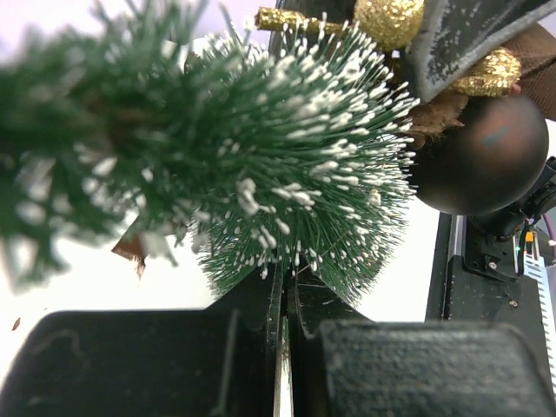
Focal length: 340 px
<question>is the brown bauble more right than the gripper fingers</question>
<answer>Yes</answer>
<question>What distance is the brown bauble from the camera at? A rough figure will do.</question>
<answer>119 mm</answer>
